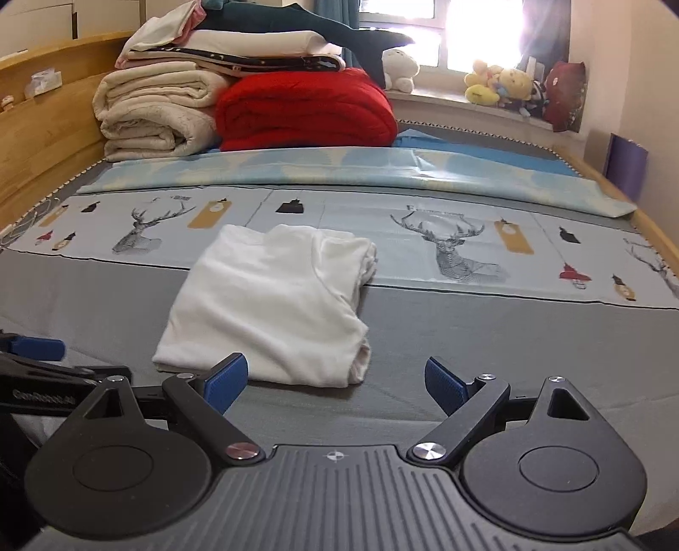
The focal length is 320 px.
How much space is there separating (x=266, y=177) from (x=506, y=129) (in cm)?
115.9

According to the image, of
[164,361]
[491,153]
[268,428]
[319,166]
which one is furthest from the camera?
[491,153]

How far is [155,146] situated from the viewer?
933 millimetres

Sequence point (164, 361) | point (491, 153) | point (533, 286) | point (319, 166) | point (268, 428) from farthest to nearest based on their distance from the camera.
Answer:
point (491, 153)
point (319, 166)
point (533, 286)
point (164, 361)
point (268, 428)

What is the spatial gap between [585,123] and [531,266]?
50.65 inches

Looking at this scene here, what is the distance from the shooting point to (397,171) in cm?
78.4

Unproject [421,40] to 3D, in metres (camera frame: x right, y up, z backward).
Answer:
(0.584, 1.709, -1.672)

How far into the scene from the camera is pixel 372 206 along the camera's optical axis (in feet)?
2.107

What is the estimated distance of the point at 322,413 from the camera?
0.293 m

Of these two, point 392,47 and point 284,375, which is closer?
point 284,375

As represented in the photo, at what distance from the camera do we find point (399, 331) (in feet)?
1.239

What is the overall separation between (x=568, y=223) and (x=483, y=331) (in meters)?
0.506

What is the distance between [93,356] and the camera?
0.327 m

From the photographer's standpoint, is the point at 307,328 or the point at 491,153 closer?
the point at 307,328

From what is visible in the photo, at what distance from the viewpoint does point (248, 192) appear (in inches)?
27.69

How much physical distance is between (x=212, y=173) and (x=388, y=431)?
0.787m

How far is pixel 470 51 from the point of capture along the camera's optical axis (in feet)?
5.347

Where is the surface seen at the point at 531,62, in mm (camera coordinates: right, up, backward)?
(1130, 1292, -1238)

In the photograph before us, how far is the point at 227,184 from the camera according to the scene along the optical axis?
0.747m

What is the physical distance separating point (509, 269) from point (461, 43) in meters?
2.093

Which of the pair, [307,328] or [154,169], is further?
[154,169]

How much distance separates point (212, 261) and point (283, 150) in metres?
0.635

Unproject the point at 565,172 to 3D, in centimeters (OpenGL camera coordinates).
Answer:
(88.4, 43.6, -93.6)
